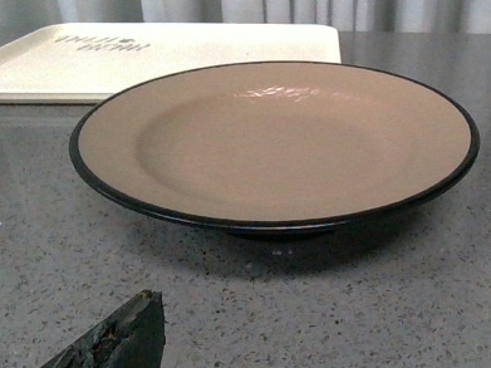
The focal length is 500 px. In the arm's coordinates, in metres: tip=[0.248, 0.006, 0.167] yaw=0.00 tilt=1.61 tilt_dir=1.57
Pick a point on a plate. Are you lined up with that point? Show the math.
Plate: at (278, 138)
Going straight down, the gripper lands: below the image
Error right in the image ~ -0.033 m
Error up in the image ~ 0.233 m
Image right, in the arm's axes = (cos(yaw), sin(yaw)) = (cos(0.00), sin(0.00)) = (1.000, 0.000)
Image up, in the arm's axes = (-sin(yaw), cos(yaw)) = (0.000, 1.000)
Move = error right * image right + error up * image up = -0.033 * (1.000, 0.000) + 0.233 * (0.000, 1.000) = (-0.033, 0.233) m
Target = tip + move = (0.248, 0.006) + (-0.033, 0.233) = (0.215, 0.239) m
Length of the move = sqrt((-0.033)**2 + 0.233**2) = 0.235 m
Lined up (within 0.02 m)? 0.235 >= 0.02, so no
